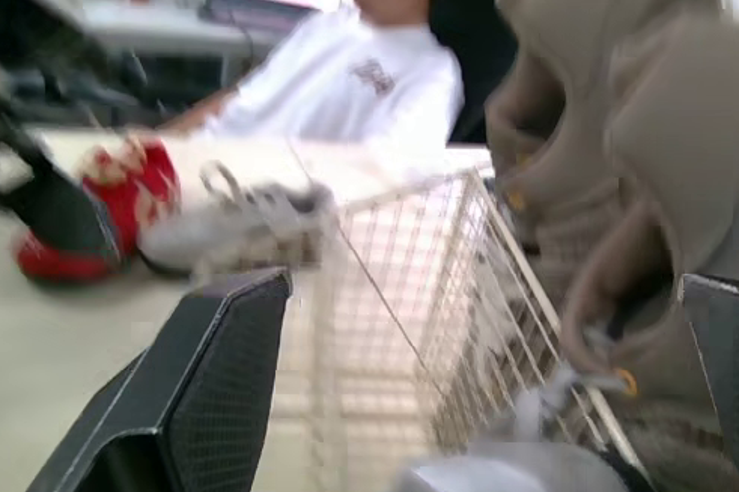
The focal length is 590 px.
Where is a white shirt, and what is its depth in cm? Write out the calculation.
Location: (345, 82)
Edge pixels: (257, 71), (461, 83)
Apparent size = sqrt((461 - 257)^2 + (83 - 71)^2) = 204 px
Real size ≈ 33.6 cm
Depth = focal length * real size / apparent size = 590 * 33.6 / 204 = 97.2 cm
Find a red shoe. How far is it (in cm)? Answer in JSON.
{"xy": [134, 182], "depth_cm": 48.5}
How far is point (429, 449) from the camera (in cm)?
35.9
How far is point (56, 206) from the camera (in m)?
0.250
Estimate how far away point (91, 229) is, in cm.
24.7
